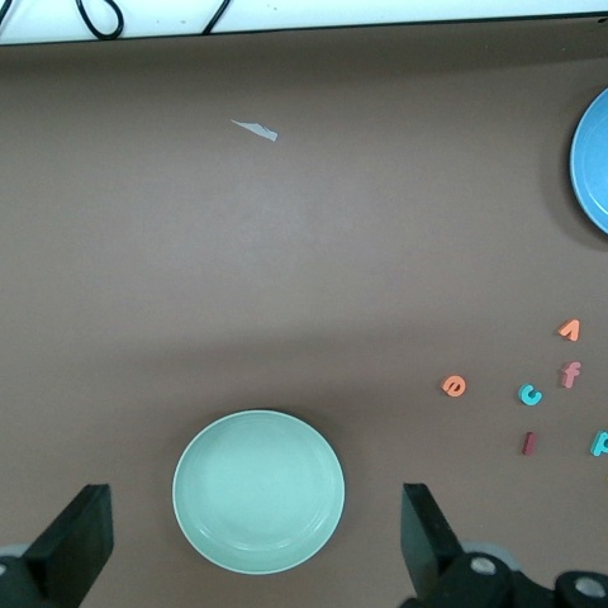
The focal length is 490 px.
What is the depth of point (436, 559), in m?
0.11
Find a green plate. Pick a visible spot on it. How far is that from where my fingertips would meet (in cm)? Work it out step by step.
Where the fingertips would meet: at (258, 495), depth ≈ 16.4 cm
Green plate: at (257, 484), depth ≈ 58.1 cm
Forward = object depth - fingertip depth = 58.1 - 16.4 = 41.7 cm
Right of the fingertips ≈ -2.7 cm
Down from the fingertips ≈ 14.5 cm
Straight-line distance = √(forward² + right² + down²) = √(41.7² + (-2.7)² + 14.5²) = 44.2 cm
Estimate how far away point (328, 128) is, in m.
0.56
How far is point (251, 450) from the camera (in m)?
0.58
